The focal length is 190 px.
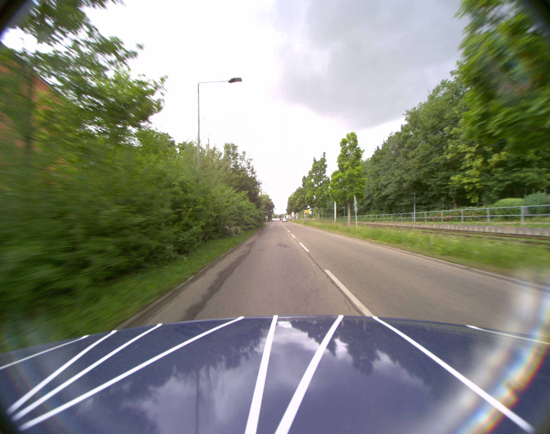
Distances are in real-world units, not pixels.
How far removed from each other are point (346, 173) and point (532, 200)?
14270mm

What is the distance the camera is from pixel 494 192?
17866 mm

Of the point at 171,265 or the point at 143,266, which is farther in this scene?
the point at 171,265

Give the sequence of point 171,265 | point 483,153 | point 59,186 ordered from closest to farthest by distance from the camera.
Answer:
point 59,186, point 171,265, point 483,153

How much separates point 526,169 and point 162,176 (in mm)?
27526

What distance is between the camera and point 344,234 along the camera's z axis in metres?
15.7

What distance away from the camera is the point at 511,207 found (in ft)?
51.4

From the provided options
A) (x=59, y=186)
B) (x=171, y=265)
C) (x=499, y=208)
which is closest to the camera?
(x=59, y=186)

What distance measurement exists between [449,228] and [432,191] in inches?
432

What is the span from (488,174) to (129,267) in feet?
96.3

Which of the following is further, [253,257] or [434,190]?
[434,190]

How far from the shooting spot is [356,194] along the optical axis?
618 inches

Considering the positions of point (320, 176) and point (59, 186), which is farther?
point (320, 176)

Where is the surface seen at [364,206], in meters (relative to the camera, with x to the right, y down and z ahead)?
(19.71, -2.86, 43.28)

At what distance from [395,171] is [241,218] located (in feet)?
79.9

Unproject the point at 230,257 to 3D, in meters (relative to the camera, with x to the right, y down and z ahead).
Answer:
(-1.93, 1.66, 8.27)

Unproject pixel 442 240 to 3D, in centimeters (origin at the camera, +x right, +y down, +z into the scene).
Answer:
(600, 78, 698)

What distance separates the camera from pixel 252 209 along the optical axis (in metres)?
19.7

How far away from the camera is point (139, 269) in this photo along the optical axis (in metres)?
4.81

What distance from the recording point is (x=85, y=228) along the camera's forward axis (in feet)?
10.2

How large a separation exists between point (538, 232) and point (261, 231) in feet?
68.8

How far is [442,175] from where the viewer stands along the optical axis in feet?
69.4

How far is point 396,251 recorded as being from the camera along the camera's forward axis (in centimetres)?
815
